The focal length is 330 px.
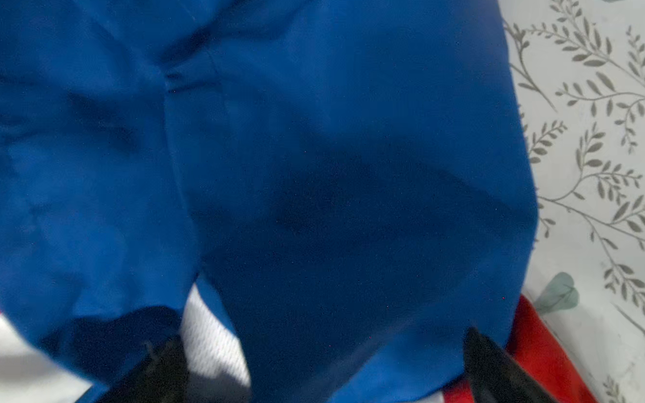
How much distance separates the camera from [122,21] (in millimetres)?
109

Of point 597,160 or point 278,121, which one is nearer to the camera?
point 278,121

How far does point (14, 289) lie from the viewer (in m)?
0.10

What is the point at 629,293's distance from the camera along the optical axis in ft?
0.56

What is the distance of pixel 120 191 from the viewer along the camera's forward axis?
112 mm

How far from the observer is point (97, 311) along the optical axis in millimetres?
115

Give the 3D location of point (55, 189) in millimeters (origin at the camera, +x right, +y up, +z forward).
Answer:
(-85, 4, 108)

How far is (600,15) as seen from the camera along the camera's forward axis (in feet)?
0.55

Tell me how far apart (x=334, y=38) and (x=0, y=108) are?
0.12 meters

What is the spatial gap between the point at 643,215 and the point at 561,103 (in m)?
0.07

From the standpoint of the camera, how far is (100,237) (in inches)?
4.37

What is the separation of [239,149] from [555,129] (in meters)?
0.16

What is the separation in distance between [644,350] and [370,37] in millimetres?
205

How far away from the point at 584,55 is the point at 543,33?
0.03 m

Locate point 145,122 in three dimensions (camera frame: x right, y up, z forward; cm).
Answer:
(-6.3, 2.7, 11.7)

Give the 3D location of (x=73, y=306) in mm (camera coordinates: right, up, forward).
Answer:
(-81, -31, 112)

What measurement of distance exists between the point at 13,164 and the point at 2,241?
22 mm

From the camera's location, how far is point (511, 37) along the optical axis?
0.525 feet

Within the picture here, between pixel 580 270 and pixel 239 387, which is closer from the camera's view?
pixel 239 387

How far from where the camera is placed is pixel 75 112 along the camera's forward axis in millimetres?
111

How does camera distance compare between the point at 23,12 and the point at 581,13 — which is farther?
the point at 581,13
